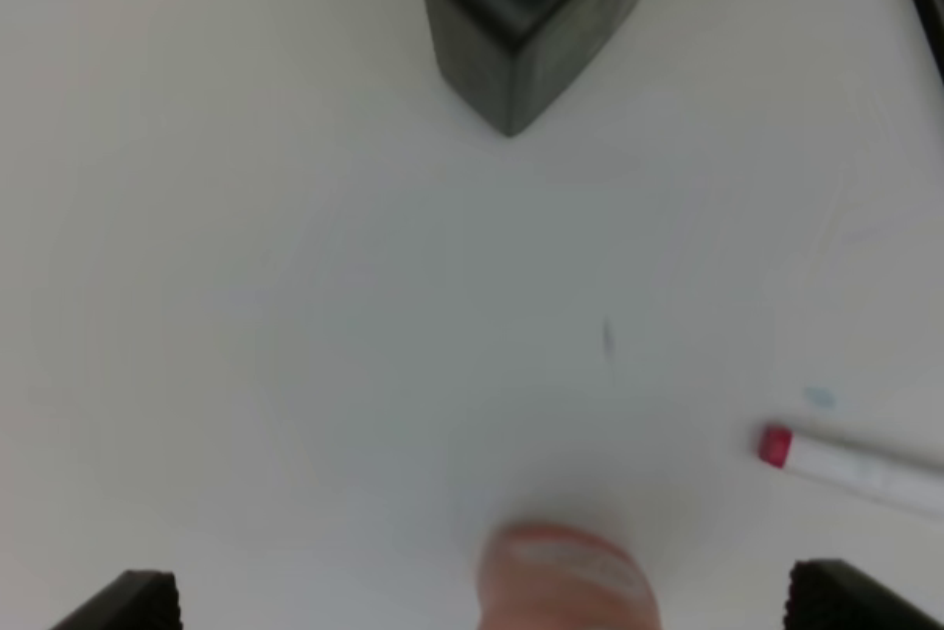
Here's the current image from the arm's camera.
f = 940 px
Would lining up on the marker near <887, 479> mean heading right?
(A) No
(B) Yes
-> B
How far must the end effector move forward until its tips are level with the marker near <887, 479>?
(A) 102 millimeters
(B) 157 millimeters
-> B
